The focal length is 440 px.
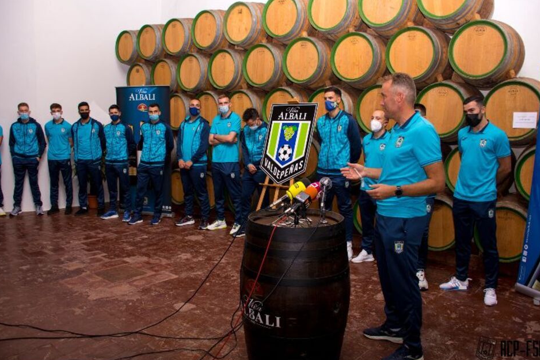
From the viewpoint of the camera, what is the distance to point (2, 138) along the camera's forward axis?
7.31 meters

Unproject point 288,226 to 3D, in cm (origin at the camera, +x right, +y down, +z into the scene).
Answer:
(10, 26, 244)

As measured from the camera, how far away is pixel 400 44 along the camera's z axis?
499 centimetres

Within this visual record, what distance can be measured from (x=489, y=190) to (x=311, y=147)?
248 centimetres

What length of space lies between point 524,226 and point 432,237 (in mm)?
919

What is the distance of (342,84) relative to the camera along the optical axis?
19.3 ft

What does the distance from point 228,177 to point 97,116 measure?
12.6 feet

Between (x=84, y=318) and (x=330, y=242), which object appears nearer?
(x=330, y=242)

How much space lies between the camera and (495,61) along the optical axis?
14.3ft

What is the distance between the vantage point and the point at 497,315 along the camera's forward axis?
3512 mm

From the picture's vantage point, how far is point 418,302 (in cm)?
261

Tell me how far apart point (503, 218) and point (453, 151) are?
0.84m

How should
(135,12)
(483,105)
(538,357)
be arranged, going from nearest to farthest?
(538,357) < (483,105) < (135,12)

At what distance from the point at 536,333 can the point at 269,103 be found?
4.22 m

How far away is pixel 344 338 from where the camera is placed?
10.1 feet

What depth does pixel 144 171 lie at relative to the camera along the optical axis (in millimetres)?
6768

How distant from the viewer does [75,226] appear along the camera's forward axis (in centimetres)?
657

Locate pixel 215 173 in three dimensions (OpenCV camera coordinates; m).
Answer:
(-0.78, -0.10, 6.36)

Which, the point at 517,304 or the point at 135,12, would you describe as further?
the point at 135,12

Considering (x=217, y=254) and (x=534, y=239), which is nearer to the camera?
(x=534, y=239)

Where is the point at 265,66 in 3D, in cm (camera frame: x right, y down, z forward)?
(-7, -159, 623)

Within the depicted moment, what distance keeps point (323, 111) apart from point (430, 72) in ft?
4.83

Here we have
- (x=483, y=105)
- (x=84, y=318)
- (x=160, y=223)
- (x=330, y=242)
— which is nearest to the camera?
(x=330, y=242)
